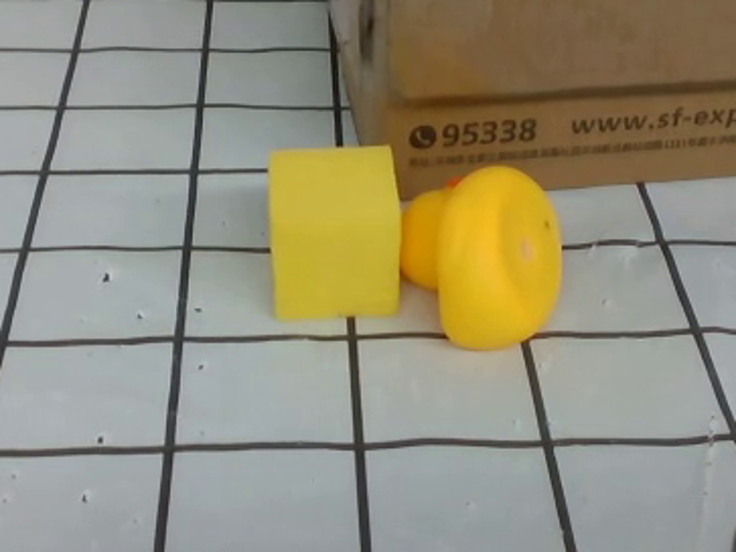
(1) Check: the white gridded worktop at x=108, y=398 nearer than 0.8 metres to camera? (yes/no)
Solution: Yes.
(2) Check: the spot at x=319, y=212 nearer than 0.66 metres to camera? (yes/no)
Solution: Yes.
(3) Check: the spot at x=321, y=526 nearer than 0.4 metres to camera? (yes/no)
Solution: Yes.
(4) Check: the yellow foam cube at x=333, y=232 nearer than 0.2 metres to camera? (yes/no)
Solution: No.
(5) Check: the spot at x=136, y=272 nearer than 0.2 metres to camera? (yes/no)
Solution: No.
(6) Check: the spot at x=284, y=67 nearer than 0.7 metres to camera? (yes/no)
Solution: Yes.
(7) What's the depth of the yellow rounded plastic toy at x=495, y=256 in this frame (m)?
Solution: 0.320
